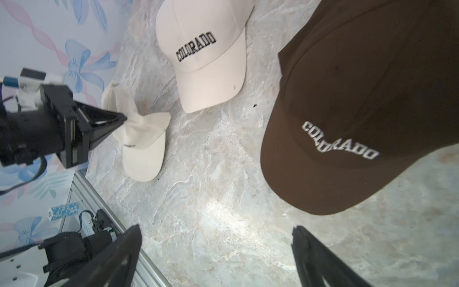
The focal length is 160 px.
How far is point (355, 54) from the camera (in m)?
0.119
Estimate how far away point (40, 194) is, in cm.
54.9
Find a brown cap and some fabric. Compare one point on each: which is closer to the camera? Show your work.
Brown cap: at (365, 111), depth ≈ 12.2 cm
Fabric: at (201, 27), depth ≈ 26.8 cm
Depths: 12.2 < 26.8
Closer to the camera: brown cap
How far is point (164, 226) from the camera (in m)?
0.377
